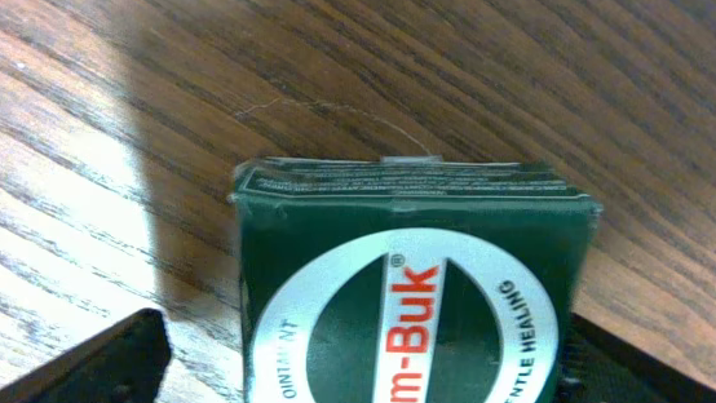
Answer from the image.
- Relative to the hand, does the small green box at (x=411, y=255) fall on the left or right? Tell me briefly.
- The small green box at (x=411, y=255) lies to the gripper's right.
